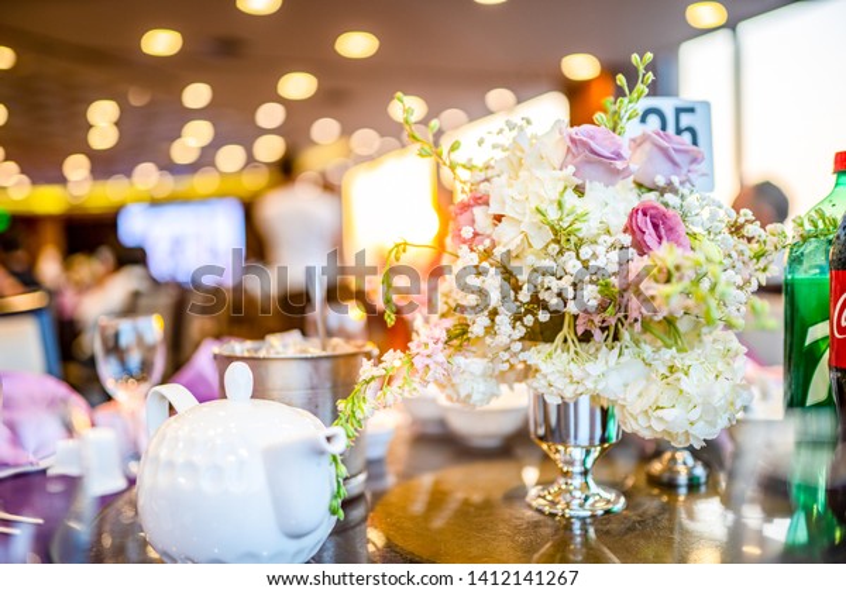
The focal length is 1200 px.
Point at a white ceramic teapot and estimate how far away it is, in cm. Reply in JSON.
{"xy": [236, 477], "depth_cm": 95.2}
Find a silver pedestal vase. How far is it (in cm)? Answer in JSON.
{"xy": [574, 455], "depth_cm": 119.2}
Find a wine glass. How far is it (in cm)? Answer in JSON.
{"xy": [130, 370], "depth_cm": 144.0}
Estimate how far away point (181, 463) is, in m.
0.96
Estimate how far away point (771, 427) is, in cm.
145.4
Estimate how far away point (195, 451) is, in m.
0.96
